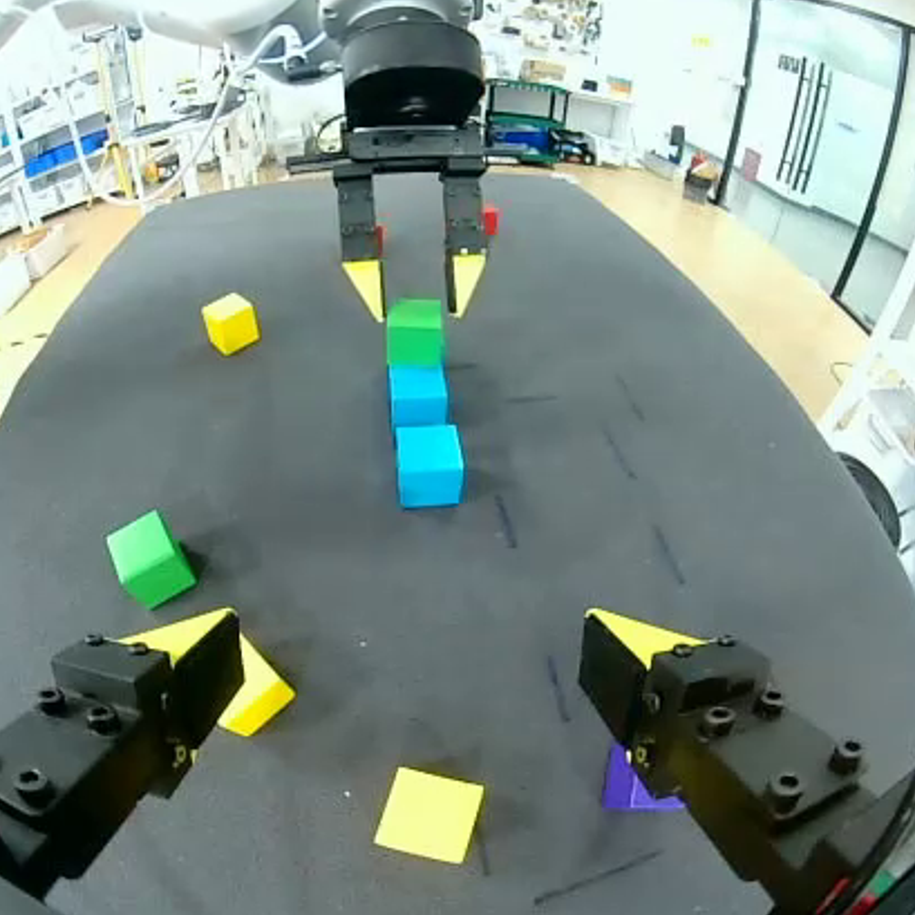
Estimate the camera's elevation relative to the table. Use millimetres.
200
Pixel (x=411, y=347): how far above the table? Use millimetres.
45
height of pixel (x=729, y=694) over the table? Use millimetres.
132
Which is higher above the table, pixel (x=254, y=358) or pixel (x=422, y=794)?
pixel (x=422, y=794)
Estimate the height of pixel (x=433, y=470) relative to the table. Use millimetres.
28
